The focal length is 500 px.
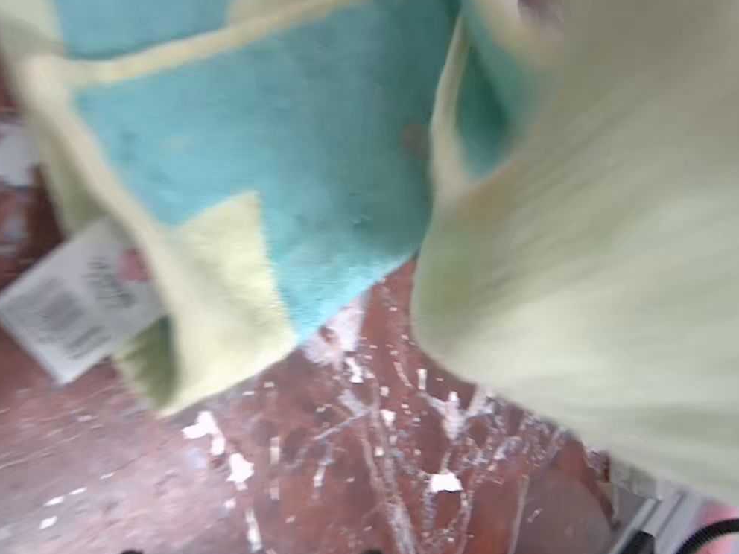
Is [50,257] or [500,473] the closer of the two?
[50,257]

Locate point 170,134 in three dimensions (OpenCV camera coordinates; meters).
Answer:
(-0.062, -0.042, 0.148)

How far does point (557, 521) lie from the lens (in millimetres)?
375

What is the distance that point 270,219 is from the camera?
0.175 m

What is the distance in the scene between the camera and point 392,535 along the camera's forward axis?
0.805 ft

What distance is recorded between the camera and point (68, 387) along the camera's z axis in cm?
13.0

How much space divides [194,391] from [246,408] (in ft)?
0.104

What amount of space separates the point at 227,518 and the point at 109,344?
0.254 feet

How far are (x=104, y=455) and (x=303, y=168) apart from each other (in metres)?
0.114

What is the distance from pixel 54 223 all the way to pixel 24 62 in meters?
0.041

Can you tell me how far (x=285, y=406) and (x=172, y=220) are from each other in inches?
3.27

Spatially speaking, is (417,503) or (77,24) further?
(417,503)

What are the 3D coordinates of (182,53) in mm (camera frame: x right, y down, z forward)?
(-59, -66, 151)

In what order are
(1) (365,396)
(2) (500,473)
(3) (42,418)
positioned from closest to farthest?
(3) (42,418)
(1) (365,396)
(2) (500,473)

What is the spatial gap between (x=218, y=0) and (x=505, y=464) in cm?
27.8

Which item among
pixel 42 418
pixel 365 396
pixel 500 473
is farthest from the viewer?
pixel 500 473

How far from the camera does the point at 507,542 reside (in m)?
0.326

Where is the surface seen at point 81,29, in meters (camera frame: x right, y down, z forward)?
(-0.082, -0.066, 0.130)

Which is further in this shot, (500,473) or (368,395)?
(500,473)

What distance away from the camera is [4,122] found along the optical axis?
0.383ft

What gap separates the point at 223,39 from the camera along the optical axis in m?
0.161

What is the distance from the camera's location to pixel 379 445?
0.775ft

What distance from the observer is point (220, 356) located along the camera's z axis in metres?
0.154
